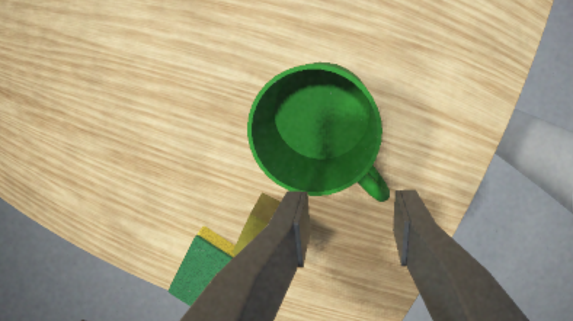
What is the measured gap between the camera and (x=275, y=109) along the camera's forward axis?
0.916 feet

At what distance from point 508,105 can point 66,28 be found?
469 mm

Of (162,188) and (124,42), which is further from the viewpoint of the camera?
(162,188)

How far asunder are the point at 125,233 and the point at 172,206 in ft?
0.290

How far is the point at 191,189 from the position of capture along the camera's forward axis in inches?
12.75

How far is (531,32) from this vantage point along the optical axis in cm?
21.7

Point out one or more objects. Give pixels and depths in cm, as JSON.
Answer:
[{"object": "mug", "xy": [317, 131], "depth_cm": 27.9}, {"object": "sponge", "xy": [201, 265], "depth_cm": 32.2}]

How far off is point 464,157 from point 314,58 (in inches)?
6.42

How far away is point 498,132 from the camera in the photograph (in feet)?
0.828

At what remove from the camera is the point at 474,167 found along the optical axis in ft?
0.876

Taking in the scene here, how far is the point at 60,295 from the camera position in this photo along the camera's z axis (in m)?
1.879

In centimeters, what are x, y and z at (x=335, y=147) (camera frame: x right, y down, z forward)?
(4.2, -1.1, 28.1)

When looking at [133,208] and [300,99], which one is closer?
[300,99]

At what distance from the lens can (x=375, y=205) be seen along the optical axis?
296 mm

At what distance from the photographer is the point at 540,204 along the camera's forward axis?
1.112 m

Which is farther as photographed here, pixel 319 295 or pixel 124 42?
pixel 319 295

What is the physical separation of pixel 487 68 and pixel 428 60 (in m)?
0.057

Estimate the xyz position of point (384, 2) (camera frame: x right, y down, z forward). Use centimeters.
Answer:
(7.6, -13.3, 23.8)
